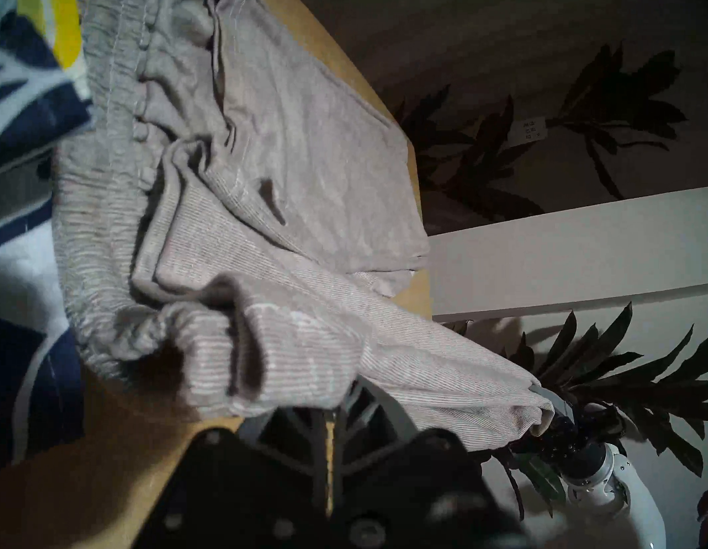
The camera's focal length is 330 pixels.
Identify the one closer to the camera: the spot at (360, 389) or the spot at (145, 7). The spot at (360, 389)
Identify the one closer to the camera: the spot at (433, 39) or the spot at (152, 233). The spot at (152, 233)
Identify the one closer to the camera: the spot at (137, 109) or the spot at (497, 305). The spot at (137, 109)
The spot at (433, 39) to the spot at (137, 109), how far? 42.7 inches
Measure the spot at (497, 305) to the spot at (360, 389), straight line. 28.2 inches
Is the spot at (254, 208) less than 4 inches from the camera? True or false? False
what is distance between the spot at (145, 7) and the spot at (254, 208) 5.0 inches
